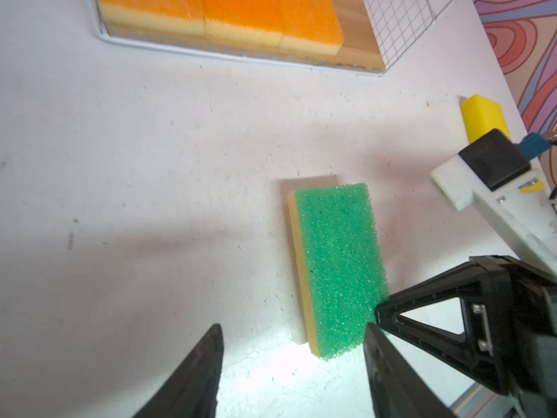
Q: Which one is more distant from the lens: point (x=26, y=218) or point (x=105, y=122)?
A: Point (x=105, y=122)
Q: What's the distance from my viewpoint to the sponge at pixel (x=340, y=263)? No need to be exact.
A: Approx. 18 centimeters
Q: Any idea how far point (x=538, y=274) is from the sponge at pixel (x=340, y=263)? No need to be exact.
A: Approx. 11 centimeters
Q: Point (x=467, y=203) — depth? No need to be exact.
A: Approx. 15 centimeters
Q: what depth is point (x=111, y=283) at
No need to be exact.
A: Approx. 15 centimeters
